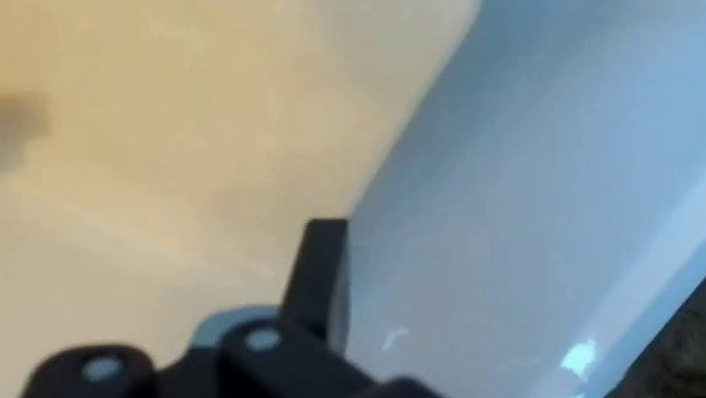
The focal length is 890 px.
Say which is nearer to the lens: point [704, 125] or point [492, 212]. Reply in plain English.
That's point [704, 125].
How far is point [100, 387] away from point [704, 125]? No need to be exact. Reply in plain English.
Estimated: 302 mm.
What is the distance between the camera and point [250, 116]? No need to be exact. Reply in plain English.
I'd say 507 mm.
